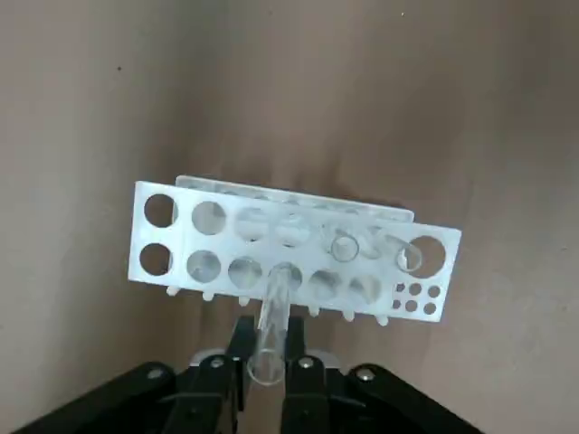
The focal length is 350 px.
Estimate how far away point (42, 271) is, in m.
0.336
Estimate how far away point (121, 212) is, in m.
0.328
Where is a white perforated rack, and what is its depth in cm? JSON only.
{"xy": [226, 240], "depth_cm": 23.3}
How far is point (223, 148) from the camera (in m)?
0.318
